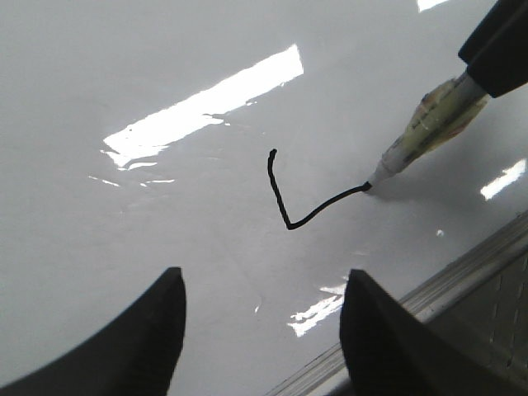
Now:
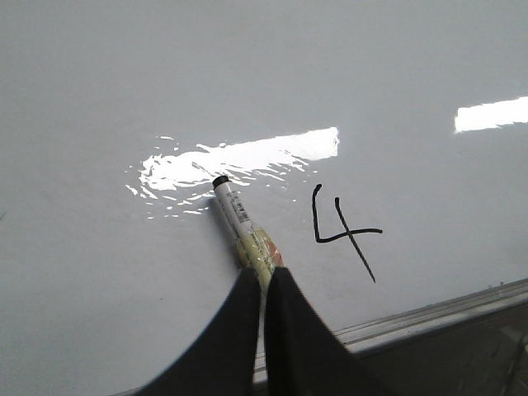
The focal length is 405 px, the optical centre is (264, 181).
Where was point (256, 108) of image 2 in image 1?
[158, 68]
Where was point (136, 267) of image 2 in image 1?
[48, 350]
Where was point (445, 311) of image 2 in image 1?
[471, 266]
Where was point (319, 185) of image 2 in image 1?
[273, 150]
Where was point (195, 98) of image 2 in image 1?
[66, 79]
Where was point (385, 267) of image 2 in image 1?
[384, 233]
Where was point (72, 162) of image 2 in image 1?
out of view
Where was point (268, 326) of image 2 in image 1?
on the gripper
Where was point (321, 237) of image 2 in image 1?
[292, 221]
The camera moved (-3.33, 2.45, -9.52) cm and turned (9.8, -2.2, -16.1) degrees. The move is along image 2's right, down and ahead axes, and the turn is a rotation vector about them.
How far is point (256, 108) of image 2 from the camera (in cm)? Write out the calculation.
In image 1: (158, 68)
Lens distortion: small
With the camera's turn undone = (158, 68) rotated by (-9.8, 2.2, 16.1) degrees = (202, 118)
Shift in x = 202 - 256 = -54 px
Pixels from centre = 202 - 264 = -62 px
Depth = (focal length · move right - pixels from centre · move ahead) / shift = (405 · (-3.33) - (-62) · (-9.52)) / (-54) = (-1348.65 - 590.24) / (-54) = -1938.89 / (-54) = 35.9 cm
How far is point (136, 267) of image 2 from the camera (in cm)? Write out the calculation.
In image 1: (48, 350)
Lens distortion: small
With the camera's turn undone = (48, 350) rotated by (-9.8, 2.2, 16.1) degrees = (2, 361)
Shift in x = 2 - 136 = -134 px
Pixels from centre = 2 - 264 = -262 px
Depth = (focal length · move right - pixels from centre · move ahead) / shift = (405 · (-3.33) - (-262) · (-9.52)) / (-134) = (-1348.65 - 2494.24) / (-134) = -3842.89 / (-134) = 28.7 cm
